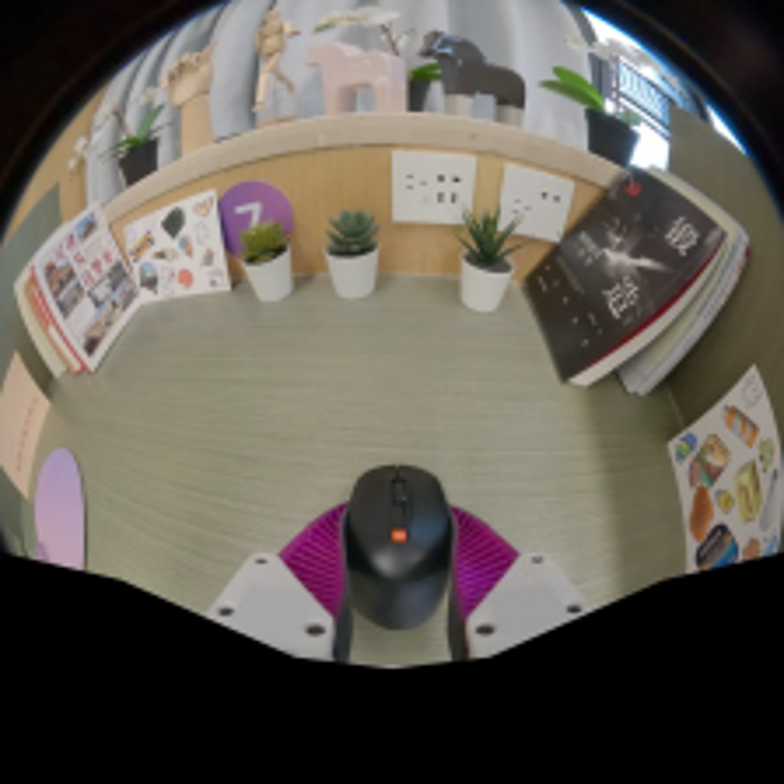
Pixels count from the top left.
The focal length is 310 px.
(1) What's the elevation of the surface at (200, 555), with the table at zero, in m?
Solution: around 0.000 m
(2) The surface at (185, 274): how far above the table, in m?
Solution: around 0.037 m
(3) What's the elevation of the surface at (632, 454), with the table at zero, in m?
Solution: around 0.000 m
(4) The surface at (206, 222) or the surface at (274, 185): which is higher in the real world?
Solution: the surface at (274, 185)
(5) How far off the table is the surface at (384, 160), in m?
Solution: around 0.153 m
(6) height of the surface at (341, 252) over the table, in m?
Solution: around 0.055 m
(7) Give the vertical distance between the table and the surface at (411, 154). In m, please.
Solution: around 0.161 m
